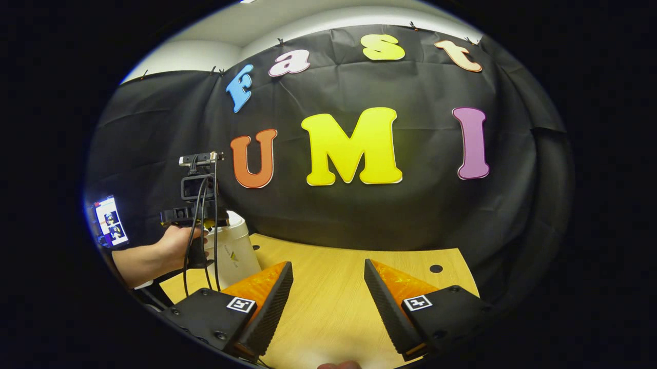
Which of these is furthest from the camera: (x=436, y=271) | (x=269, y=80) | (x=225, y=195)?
(x=225, y=195)

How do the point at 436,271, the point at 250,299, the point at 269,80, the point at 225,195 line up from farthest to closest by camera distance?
the point at 225,195
the point at 269,80
the point at 436,271
the point at 250,299

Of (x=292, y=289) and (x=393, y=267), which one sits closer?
(x=292, y=289)

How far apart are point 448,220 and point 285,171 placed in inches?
28.60

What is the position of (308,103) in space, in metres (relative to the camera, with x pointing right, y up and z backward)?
(-0.088, 0.412, -0.611)

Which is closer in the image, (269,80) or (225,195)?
(269,80)

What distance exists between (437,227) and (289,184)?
658 millimetres

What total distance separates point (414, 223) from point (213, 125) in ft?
4.278

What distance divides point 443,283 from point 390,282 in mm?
555

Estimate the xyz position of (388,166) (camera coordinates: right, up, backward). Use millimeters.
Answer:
(208, 91, -548)

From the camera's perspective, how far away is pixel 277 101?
0.652 meters

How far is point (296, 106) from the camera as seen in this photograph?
2.064ft

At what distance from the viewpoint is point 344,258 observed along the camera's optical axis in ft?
2.153

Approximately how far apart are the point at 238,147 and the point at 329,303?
0.889m

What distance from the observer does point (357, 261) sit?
62.7 centimetres

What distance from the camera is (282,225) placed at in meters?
0.761

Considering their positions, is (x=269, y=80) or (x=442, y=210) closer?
(x=442, y=210)

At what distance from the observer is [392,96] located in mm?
497

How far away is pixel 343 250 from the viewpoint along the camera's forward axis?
2.346 ft

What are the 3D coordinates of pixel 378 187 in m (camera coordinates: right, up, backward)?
(0.177, 0.006, -0.576)

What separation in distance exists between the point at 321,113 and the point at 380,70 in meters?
0.340

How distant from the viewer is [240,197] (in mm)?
797

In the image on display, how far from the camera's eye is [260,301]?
7.4 cm
